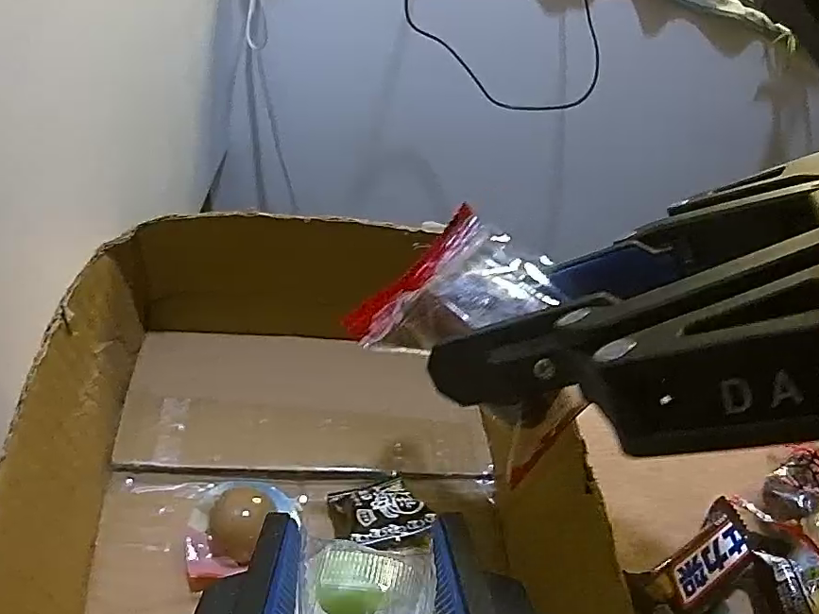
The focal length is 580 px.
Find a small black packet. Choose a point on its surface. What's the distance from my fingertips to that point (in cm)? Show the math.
Where the fingertips would meet: at (364, 531), depth ~ 13.1 cm
Small black packet: at (385, 508), depth ~ 18.4 cm
Ahead = object depth - fingertip depth = 18.4 - 13.1 = 5.3 cm
Right of the fingertips ~ 0.7 cm
Down from the fingertips ~ 0.7 cm
Total distance = sqrt(ahead**2 + right**2 + down**2) = sqrt(5.3**2 + 0.7**2 + 0.7**2) = 5.4 cm
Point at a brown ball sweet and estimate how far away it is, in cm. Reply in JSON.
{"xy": [240, 508], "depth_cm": 19.3}
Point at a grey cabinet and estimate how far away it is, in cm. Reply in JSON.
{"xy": [376, 130], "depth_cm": 66.4}
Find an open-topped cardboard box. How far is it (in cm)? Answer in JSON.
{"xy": [45, 434], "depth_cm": 16.6}
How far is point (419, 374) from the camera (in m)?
0.26
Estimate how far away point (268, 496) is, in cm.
20.5
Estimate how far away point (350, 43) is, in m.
0.58
